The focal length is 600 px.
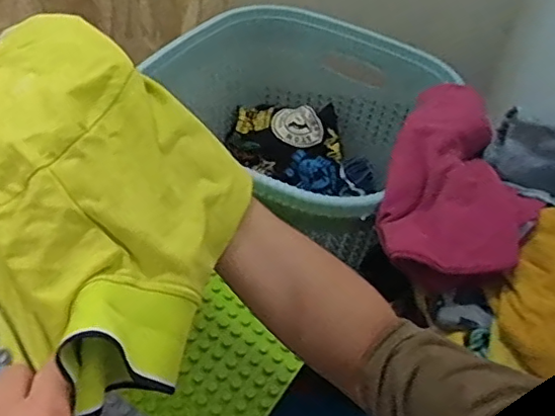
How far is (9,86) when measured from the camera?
15.80 inches

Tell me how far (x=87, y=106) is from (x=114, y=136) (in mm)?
25

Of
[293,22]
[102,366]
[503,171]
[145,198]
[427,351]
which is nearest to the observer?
[102,366]

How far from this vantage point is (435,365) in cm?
40.3

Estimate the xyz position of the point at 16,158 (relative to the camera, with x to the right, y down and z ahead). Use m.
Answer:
(-0.160, -0.031, 0.363)

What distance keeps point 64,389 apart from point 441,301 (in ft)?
1.474

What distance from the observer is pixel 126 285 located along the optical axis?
0.363m

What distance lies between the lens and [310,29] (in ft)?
3.201

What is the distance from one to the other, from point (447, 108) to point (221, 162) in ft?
1.384

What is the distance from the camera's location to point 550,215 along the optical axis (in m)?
0.655

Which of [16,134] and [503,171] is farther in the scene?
[503,171]

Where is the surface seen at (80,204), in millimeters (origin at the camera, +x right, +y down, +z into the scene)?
(-120, -2, 360)

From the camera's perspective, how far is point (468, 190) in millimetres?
658

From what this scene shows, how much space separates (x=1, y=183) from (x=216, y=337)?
28.4 centimetres

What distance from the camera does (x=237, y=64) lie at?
1.065m

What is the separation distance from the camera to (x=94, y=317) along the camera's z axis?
0.337 meters

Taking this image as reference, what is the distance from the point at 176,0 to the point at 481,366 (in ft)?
2.705

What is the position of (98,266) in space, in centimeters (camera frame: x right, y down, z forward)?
(-10.8, 3.5, 35.8)

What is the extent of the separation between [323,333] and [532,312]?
0.269 m

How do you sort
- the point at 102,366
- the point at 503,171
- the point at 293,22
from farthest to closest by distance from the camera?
the point at 293,22, the point at 503,171, the point at 102,366

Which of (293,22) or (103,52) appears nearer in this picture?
(103,52)

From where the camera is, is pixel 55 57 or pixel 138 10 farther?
pixel 138 10

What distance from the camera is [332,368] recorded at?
449 millimetres
